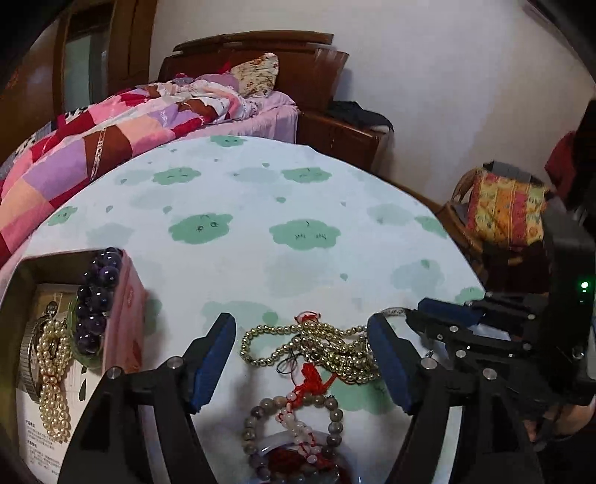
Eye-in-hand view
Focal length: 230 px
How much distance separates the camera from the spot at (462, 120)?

The camera is 41 inches from the spot at (462, 120).

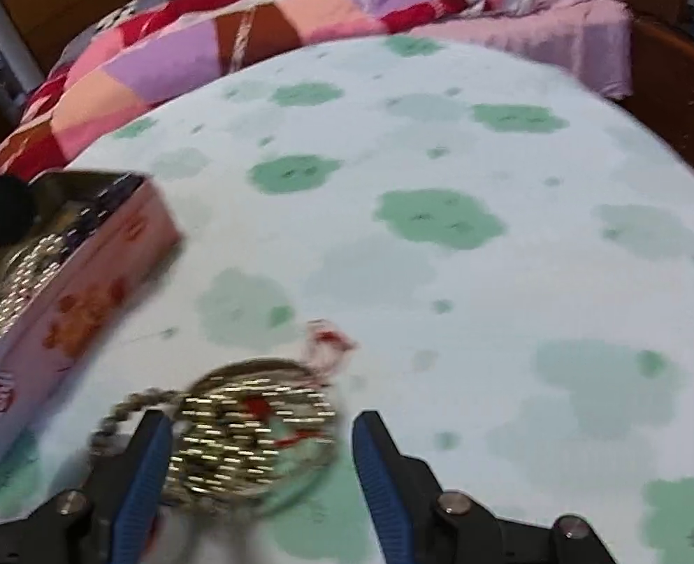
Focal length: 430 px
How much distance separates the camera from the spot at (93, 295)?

The camera is 8 inches from the spot at (93, 295).

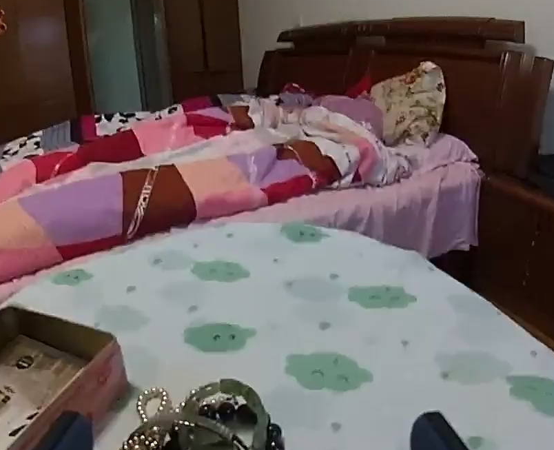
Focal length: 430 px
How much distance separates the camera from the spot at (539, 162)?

The camera is 54 inches from the spot at (539, 162).

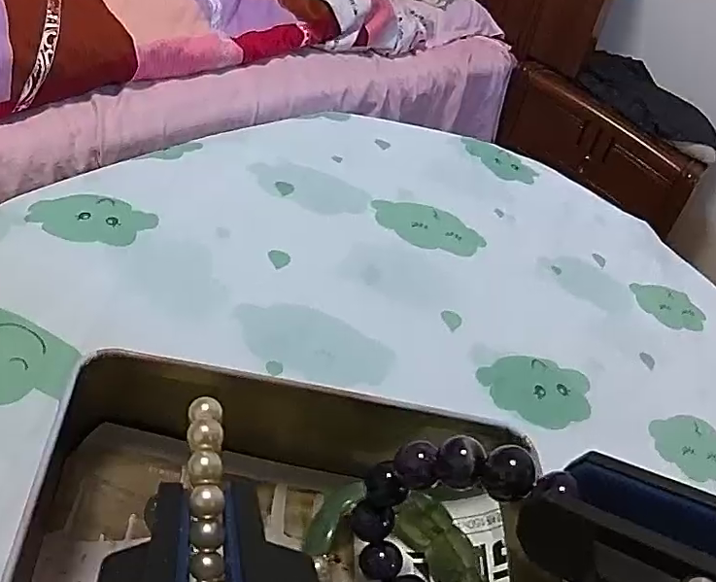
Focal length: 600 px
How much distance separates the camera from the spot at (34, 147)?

The camera is 24 inches from the spot at (34, 147).

